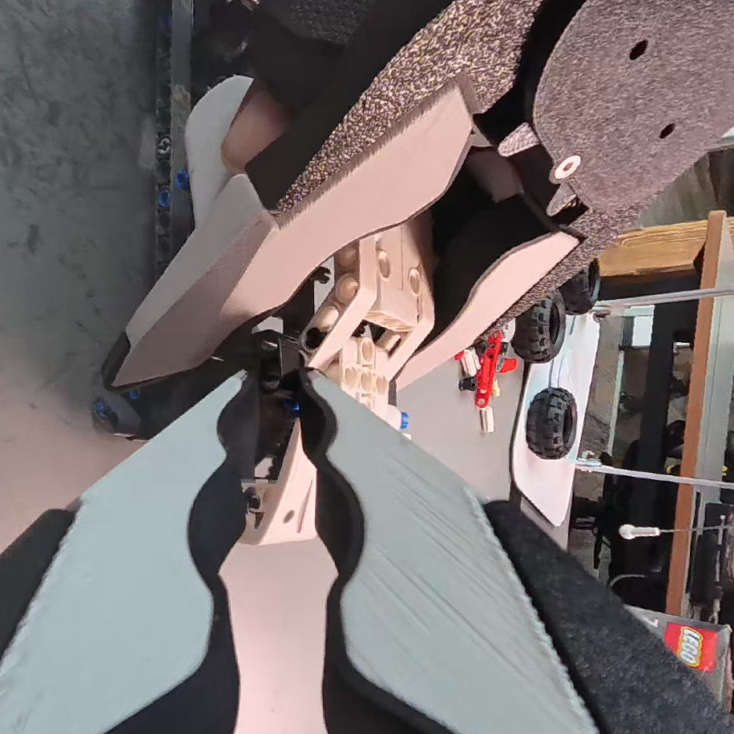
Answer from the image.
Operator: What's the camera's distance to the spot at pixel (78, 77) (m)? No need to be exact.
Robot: 0.19 m
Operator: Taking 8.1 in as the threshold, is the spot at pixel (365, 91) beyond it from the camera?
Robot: nope
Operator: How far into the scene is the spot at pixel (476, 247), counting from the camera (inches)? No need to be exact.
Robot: 7 in
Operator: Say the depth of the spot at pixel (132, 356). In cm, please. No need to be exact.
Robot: 15 cm
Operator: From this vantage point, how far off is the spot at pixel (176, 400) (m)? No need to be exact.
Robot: 0.17 m
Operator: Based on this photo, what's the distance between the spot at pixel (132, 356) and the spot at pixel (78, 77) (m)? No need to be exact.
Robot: 0.09 m
